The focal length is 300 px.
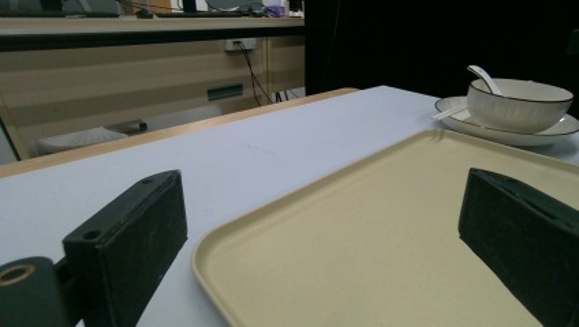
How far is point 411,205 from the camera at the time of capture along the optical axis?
0.884 ft

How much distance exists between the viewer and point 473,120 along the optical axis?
0.429m

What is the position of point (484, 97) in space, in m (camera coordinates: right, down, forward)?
(0.248, -0.083, 0.372)

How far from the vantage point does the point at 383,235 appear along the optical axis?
0.233 metres

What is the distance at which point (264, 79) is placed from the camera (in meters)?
1.611

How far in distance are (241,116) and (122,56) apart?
90.0 centimetres

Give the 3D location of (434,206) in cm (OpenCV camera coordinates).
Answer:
(13.3, 4.0, 26.7)

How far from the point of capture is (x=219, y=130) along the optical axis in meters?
0.437

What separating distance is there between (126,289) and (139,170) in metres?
0.292

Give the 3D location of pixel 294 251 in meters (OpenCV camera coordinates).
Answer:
(0.004, 0.065, 0.216)

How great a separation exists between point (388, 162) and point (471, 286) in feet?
0.575

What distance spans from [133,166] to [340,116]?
0.323m

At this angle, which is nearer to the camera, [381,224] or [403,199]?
[381,224]

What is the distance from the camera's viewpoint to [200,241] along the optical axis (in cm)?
20.7

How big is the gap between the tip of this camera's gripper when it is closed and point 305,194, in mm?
164

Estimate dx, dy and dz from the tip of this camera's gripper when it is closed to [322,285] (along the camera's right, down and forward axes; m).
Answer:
(0.012, 0.072, 0.077)

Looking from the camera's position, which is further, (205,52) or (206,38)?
(205,52)

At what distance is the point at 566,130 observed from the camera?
1.250 feet

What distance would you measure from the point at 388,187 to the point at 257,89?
1.403 meters

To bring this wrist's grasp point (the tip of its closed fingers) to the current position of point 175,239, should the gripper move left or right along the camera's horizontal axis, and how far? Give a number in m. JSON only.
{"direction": "left", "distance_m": 0.044}

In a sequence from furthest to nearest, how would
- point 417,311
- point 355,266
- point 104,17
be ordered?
point 104,17
point 355,266
point 417,311

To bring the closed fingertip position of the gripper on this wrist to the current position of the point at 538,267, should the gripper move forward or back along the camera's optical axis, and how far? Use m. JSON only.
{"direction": "back", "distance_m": 0.045}

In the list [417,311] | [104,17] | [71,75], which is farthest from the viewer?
[104,17]

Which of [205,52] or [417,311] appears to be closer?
[417,311]

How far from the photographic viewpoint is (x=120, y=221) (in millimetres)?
65

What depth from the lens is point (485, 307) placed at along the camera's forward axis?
17.6 cm

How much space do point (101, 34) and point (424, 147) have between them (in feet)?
3.039
